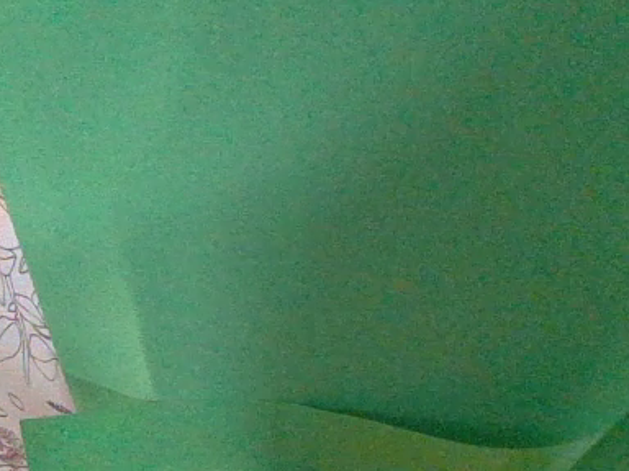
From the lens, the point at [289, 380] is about 3.4 in away.
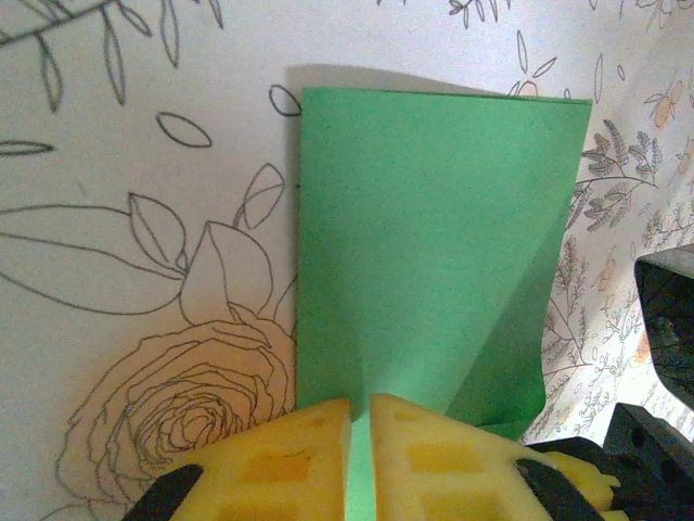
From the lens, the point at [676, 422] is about 15.6 in away.
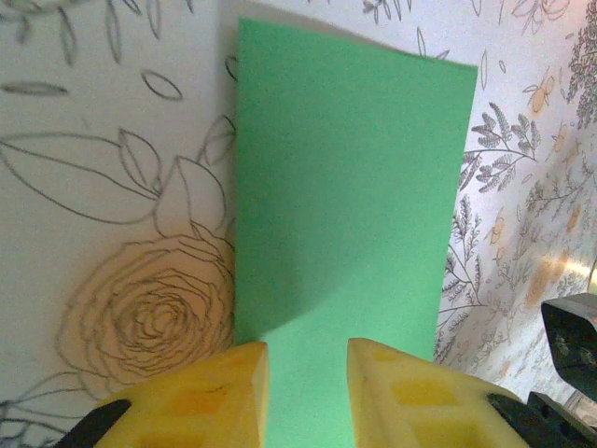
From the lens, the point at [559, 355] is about 7.3 in away.
